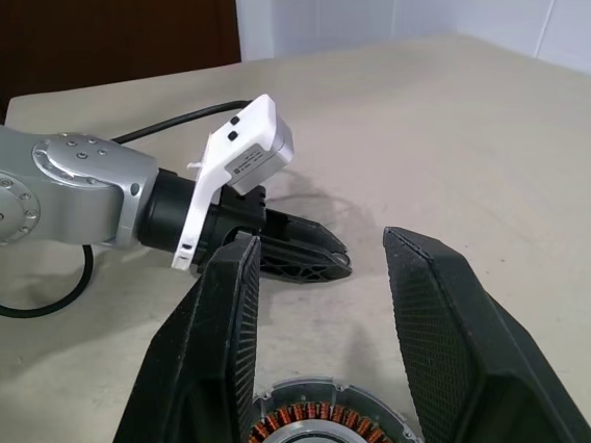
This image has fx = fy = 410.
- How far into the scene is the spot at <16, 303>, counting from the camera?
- roughly 263 mm
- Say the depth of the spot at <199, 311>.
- roughly 67 mm
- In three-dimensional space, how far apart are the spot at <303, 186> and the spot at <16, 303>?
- roughly 234 mm
